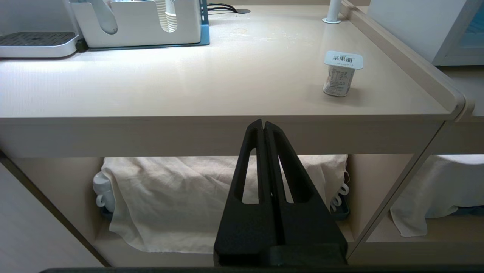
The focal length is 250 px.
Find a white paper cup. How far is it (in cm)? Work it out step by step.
Pixel: (337, 85)
Endpoints: (334, 95), (342, 67)
Apparent span = sqrt((342 - 334)**2 + (95 - 67)**2) = 29 px
True span ~ 5.2 cm
Depth = focal length * true span / apparent span = 250 * 5.2 / 29 = 44.8 cm
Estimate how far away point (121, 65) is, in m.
0.54
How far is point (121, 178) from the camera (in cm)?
71.6
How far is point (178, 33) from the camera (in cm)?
60.2
